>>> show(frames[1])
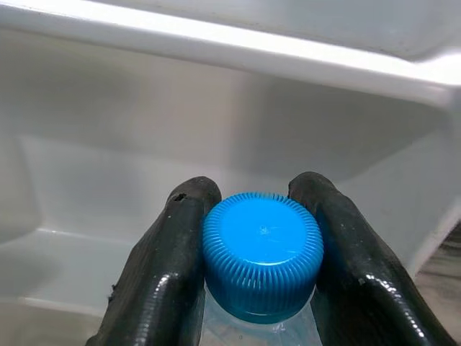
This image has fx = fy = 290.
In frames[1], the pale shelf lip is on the right.
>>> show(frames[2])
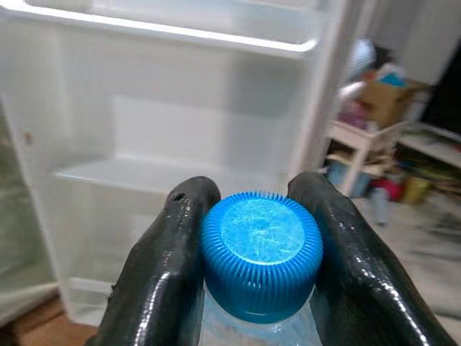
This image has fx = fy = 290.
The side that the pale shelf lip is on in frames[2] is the left.
